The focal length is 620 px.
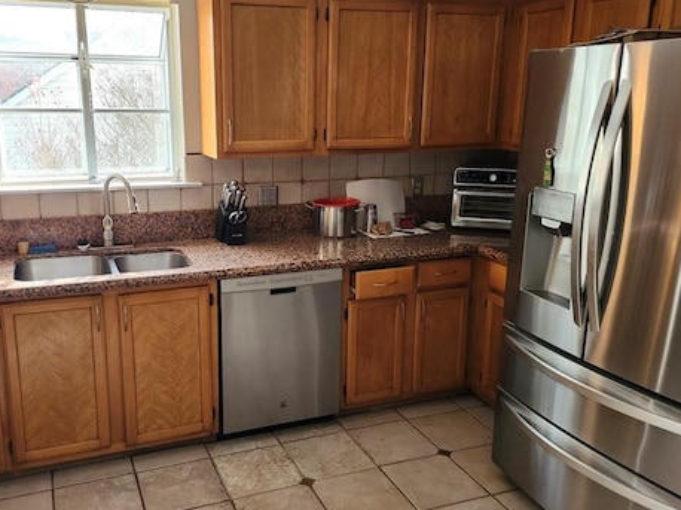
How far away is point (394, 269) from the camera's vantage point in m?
3.06

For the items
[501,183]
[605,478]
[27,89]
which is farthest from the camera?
[501,183]

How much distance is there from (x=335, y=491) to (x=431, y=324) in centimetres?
104

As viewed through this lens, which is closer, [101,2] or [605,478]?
[605,478]

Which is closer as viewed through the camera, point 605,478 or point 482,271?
point 605,478

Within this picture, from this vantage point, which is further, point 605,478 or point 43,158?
point 43,158

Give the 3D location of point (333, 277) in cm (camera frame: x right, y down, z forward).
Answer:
(-3, 11, 293)

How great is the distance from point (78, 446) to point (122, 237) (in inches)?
40.5

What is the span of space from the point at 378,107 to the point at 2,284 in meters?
1.95

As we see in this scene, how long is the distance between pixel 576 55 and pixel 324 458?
1943 mm

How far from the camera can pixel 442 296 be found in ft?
10.7

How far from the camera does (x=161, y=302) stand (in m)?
2.62

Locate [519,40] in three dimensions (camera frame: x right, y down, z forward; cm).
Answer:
(94, -113, 334)

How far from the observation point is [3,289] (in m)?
2.34

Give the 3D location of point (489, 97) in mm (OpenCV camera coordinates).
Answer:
(805, -856, 3436)

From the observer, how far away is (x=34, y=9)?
109 inches

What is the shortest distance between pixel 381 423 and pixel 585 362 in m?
1.25

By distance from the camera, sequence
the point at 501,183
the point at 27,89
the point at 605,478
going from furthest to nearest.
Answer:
the point at 501,183, the point at 27,89, the point at 605,478

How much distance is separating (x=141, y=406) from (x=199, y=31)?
1806 mm

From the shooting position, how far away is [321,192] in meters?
3.52

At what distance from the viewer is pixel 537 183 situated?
2.37 m

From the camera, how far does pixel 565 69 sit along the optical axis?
7.24ft

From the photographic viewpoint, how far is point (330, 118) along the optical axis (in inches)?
122
